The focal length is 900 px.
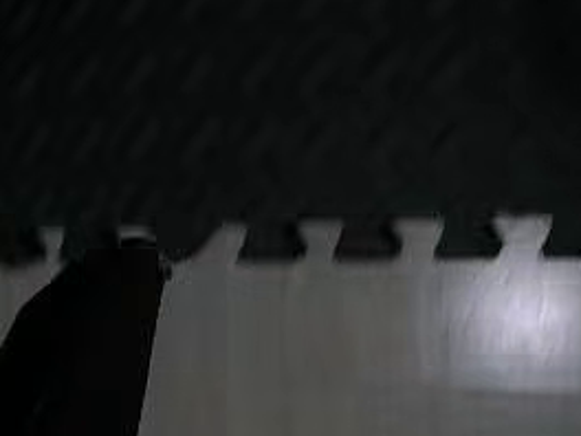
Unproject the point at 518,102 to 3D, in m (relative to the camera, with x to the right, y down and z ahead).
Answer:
(0.126, -0.063, 0.483)

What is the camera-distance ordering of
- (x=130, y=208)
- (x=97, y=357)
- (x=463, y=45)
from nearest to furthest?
(x=97, y=357) < (x=463, y=45) < (x=130, y=208)

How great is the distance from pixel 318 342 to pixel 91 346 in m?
0.512

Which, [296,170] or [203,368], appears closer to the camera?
[296,170]

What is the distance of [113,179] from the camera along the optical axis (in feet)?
1.879

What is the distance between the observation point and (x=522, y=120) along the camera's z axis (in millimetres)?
485

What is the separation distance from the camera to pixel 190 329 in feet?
2.105

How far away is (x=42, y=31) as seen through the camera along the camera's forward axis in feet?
1.847

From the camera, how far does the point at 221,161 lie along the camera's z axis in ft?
1.788

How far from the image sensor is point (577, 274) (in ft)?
1.739

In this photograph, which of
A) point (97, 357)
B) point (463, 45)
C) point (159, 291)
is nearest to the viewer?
point (97, 357)

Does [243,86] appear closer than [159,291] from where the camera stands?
No

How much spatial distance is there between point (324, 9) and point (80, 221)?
209 mm

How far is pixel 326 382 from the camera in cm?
59.6

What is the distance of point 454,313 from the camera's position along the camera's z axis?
559mm

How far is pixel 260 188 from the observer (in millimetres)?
538

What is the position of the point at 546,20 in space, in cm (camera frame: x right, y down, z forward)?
(13.8, -10.5, 46.6)

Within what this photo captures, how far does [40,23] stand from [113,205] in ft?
0.395

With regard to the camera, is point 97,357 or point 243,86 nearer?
point 97,357

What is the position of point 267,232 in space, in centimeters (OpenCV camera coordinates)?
(-1.2, 0.9, 55.4)

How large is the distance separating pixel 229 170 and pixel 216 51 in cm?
7.1

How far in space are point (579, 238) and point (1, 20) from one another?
14.73 inches

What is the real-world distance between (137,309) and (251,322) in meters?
0.515
